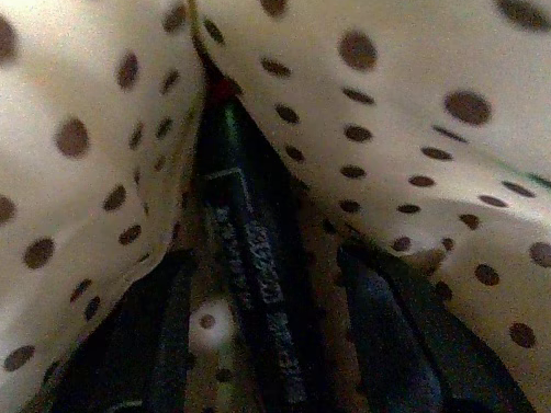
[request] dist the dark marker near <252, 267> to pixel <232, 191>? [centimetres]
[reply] Just about 1.8 cm.
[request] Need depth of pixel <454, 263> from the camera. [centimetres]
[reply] Approximately 8.3 cm.
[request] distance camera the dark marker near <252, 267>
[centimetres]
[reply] The camera is 9.5 cm from the dark marker near <252, 267>.
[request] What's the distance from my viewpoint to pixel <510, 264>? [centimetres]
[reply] I'd say 8.3 cm.
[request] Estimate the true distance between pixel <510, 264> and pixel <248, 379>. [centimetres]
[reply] Roughly 6.8 cm in a straight line.
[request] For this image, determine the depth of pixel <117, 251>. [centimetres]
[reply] Depth: 6.9 cm.
